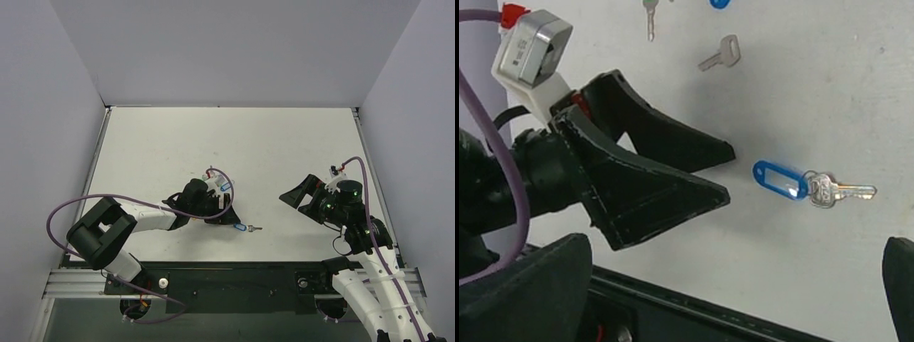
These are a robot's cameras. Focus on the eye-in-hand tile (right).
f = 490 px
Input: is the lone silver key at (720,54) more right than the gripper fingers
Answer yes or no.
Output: no
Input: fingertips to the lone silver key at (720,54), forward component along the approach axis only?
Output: ~26.3 centimeters
